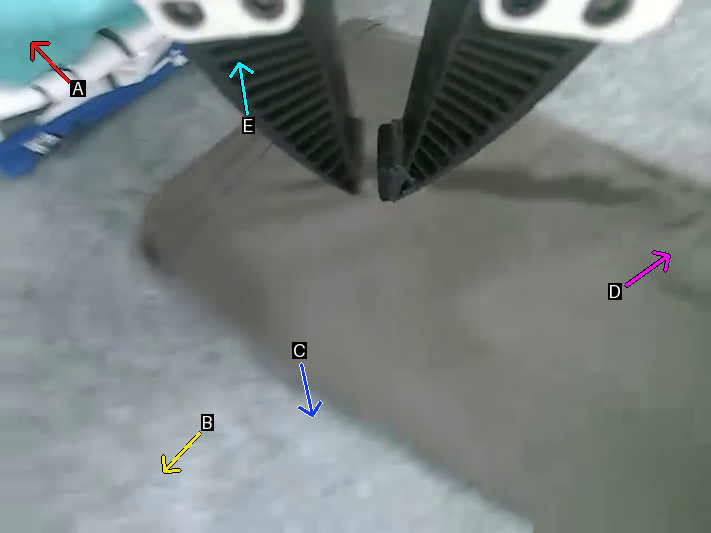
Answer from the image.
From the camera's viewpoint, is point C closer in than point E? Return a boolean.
false

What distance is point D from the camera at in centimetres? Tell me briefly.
Depth: 20 cm.

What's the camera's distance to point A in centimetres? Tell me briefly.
18 cm.

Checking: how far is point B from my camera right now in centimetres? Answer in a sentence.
Point B sits about 19 cm away.

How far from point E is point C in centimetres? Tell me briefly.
14 cm or so.

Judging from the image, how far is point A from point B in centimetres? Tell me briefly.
Around 17 cm.

